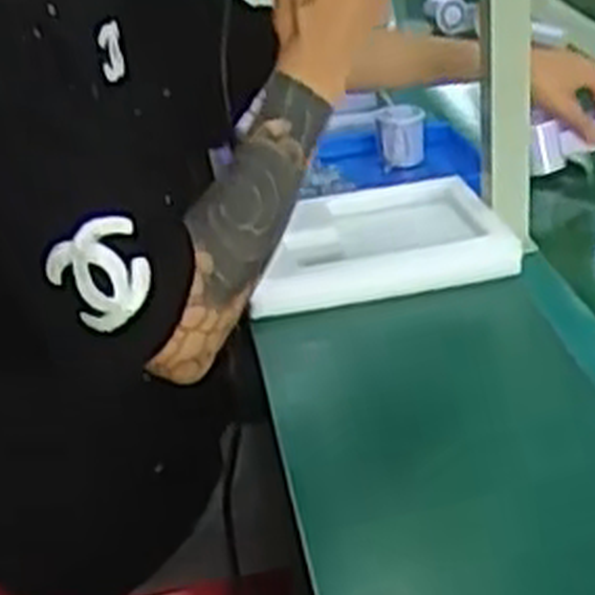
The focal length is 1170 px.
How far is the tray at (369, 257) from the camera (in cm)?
112.6
